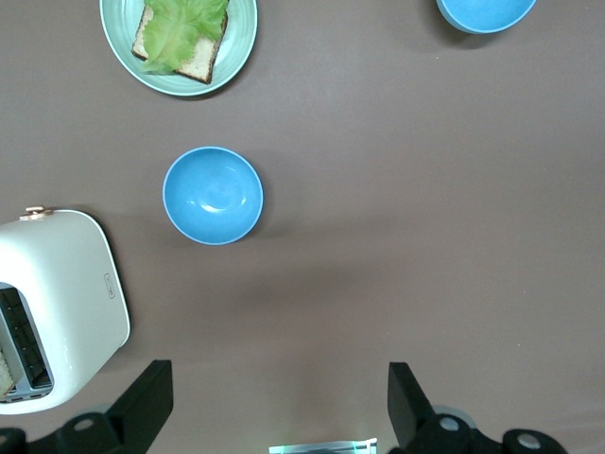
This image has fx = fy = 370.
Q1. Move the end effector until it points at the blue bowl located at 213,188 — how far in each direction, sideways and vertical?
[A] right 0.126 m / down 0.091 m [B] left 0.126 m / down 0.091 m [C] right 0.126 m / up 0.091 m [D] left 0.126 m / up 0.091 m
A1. D

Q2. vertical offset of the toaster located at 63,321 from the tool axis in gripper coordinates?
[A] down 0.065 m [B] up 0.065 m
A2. A

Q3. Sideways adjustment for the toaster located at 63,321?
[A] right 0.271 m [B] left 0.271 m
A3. B

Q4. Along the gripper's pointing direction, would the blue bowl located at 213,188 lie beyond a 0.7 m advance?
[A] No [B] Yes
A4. A

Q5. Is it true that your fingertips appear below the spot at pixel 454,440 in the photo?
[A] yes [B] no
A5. B

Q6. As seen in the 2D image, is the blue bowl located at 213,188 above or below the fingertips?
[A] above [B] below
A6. A

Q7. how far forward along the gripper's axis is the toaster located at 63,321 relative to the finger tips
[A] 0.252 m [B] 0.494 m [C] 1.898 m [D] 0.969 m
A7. A

